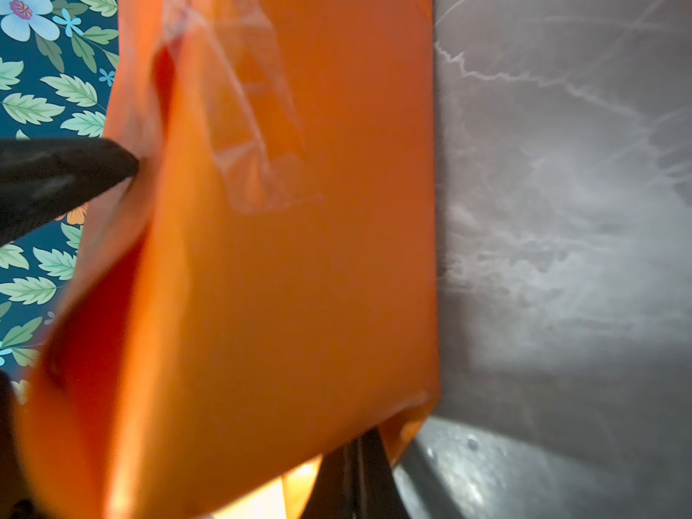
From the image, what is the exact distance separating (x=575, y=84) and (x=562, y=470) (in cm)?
8.9

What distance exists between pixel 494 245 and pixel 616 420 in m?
0.044

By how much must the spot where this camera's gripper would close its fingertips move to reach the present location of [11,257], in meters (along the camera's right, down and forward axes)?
(-0.567, -0.052, 0.411)

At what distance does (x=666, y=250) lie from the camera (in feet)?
0.189

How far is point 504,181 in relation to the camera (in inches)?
3.22

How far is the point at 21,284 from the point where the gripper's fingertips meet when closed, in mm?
704

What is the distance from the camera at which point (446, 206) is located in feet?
0.306

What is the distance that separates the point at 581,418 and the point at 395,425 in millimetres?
47

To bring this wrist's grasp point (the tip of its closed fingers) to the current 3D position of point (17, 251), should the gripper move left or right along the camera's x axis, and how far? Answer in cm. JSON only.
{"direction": "left", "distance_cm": 56.2}

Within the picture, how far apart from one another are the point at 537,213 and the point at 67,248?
74.1 cm

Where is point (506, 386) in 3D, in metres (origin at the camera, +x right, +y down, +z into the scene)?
(0.042, 0.031, 0.076)

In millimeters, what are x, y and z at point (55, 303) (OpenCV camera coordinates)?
(-533, 74, 548)

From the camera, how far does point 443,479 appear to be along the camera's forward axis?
3.32 inches

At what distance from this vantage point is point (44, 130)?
0.515 m

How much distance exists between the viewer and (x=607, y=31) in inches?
2.70

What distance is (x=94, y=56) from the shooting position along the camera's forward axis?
546 mm

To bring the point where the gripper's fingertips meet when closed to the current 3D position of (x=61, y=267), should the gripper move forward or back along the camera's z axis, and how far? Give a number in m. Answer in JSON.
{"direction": "forward", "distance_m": 0.453}

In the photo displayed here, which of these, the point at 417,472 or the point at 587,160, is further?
the point at 417,472

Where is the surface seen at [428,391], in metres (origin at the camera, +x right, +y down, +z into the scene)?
(0.024, 0.036, 0.085)

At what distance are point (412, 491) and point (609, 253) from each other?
3.26 inches

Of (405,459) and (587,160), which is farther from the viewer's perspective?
(405,459)

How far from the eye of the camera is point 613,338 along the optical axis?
62mm

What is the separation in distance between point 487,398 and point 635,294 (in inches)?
1.61

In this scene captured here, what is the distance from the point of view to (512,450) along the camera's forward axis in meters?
0.073

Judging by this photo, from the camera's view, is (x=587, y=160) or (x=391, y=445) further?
(x=391, y=445)
